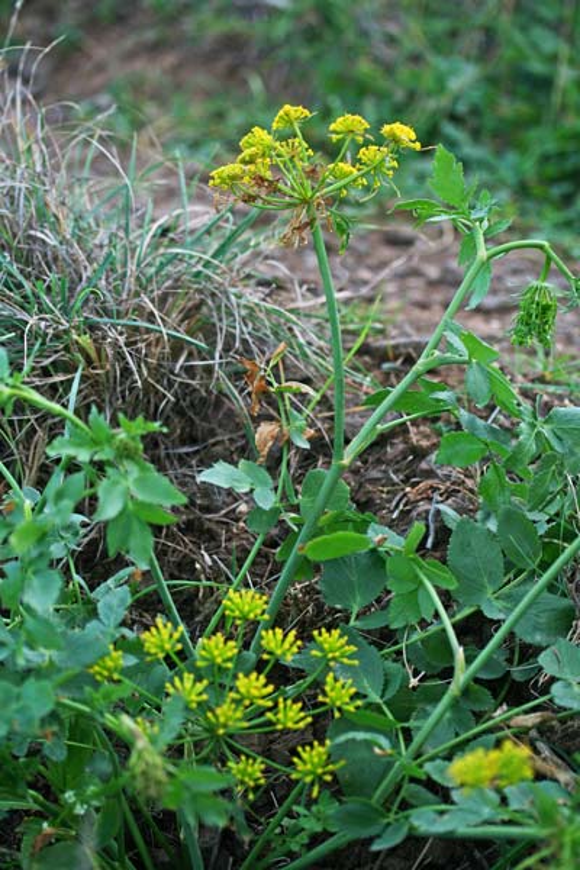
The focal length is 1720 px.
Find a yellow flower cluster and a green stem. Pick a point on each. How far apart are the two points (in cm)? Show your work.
Yellow flower cluster: pixel (305, 174), depth ≈ 55.1 cm
Green stem: pixel (334, 338), depth ≈ 55.1 cm
Gap across the image ≈ 5.3 cm
Depth gap = 55.1 − 55.1 = 0.0 cm
Total distance = √(gap across the image² + depth gap²) = √(5.3² + 0.0²) = 5.3 cm
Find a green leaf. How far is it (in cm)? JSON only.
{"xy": [474, 561], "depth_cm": 57.2}
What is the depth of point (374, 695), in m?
0.547
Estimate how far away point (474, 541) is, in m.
0.573
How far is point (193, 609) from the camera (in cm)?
65.6
